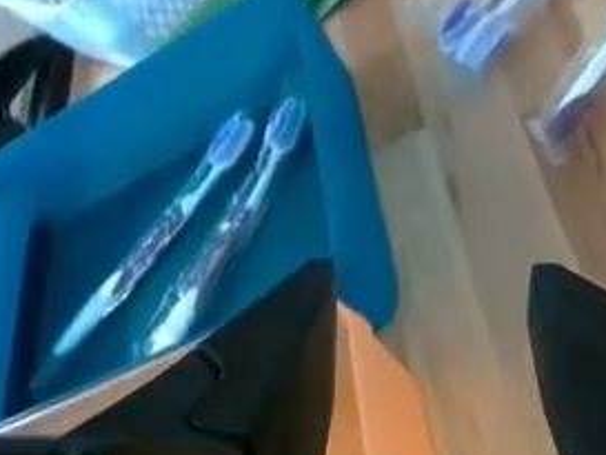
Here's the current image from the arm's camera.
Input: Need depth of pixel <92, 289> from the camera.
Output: 0.457 m
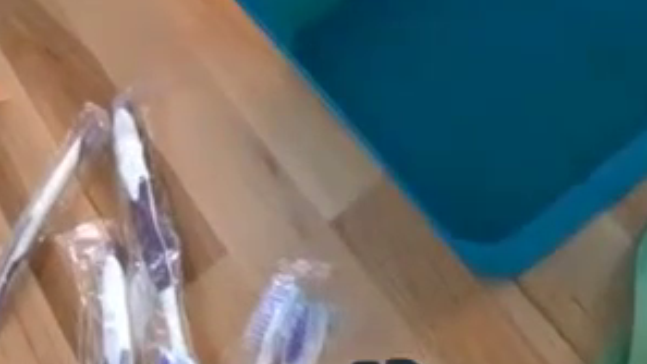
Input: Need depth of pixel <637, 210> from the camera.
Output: 0.276 m
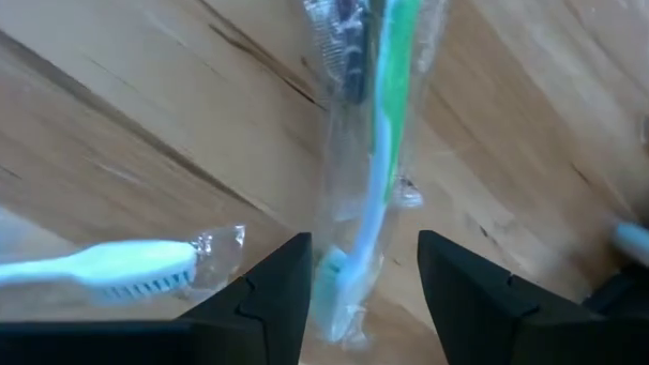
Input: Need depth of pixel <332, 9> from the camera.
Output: 0.087 m
